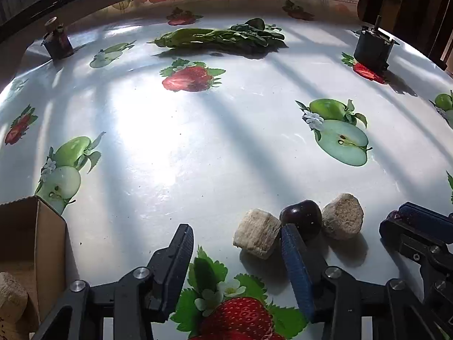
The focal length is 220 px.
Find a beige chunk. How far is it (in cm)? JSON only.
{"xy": [257, 231], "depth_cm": 11.8}
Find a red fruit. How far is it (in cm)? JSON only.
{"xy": [247, 315], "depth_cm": 11.0}
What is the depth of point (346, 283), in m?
0.067
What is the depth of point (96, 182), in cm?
15.8
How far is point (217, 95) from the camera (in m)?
0.221
